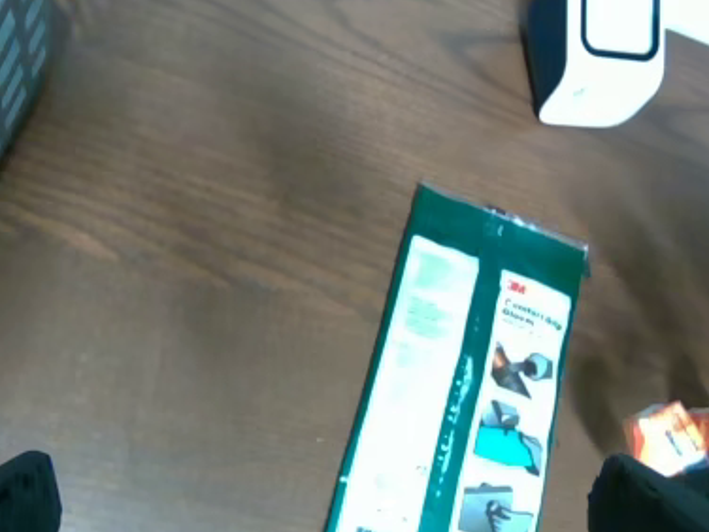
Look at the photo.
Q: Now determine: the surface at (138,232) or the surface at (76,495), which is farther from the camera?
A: Probably the surface at (138,232).
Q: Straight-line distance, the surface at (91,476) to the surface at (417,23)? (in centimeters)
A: That's roughly 41.5 centimeters.
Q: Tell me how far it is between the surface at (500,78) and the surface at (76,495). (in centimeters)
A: It comes to 43.9 centimeters.
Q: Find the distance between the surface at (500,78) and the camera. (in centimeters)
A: It's roughly 51.8 centimeters from the lens.
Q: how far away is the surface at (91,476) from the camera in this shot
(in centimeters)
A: 34.1 centimeters or so.
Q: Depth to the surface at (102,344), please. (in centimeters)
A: I'd estimate 36.4 centimeters.
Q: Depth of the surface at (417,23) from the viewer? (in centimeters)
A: Close to 51.0 centimeters.
